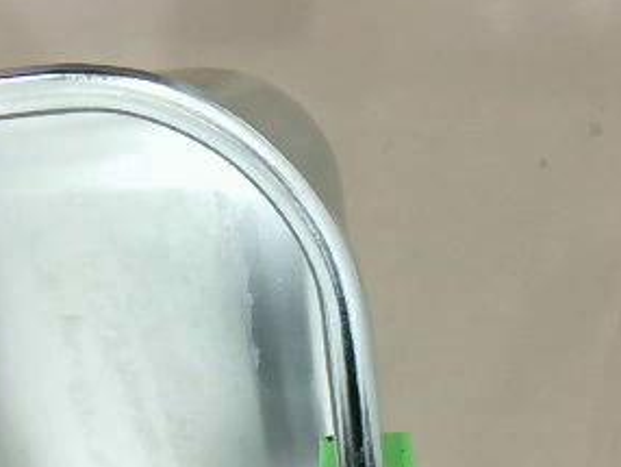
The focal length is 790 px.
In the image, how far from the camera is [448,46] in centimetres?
32.3

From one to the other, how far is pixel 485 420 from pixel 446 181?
11.9 cm

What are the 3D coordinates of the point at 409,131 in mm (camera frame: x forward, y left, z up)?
(337, -42, 44)

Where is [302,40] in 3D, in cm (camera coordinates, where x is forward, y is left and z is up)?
(33.5, 0.4, 8.3)

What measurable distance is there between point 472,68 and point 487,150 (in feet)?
0.12

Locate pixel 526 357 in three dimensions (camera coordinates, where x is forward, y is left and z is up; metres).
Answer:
(0.355, -0.100, -0.057)

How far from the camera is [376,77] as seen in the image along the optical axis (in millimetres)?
333

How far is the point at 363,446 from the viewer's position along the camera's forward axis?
11.9 cm

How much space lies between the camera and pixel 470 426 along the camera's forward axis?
0.37 meters

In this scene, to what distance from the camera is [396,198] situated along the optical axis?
1.139ft

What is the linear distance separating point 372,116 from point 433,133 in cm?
2.7

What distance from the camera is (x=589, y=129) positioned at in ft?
1.05

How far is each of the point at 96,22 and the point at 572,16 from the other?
0.21 m

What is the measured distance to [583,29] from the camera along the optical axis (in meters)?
0.31

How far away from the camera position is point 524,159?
329 mm

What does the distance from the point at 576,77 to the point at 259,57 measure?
0.444 ft

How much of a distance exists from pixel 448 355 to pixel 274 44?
16.2 cm

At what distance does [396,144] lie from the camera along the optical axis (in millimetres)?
340
